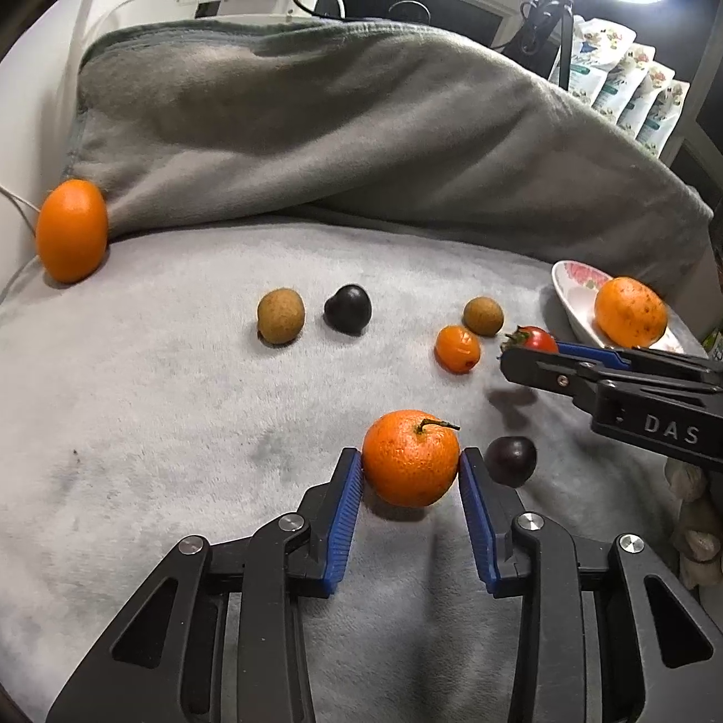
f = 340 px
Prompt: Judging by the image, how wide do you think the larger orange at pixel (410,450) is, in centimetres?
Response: Around 3.3 cm, I'd say.

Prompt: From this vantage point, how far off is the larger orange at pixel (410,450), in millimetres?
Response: The depth is 111 mm.

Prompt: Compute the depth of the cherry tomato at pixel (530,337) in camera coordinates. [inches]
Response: Looks like 6.8 in.

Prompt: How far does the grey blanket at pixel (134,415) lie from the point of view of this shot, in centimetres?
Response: 11.7 cm.

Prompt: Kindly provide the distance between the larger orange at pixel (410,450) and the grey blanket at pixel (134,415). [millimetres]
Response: 126 mm

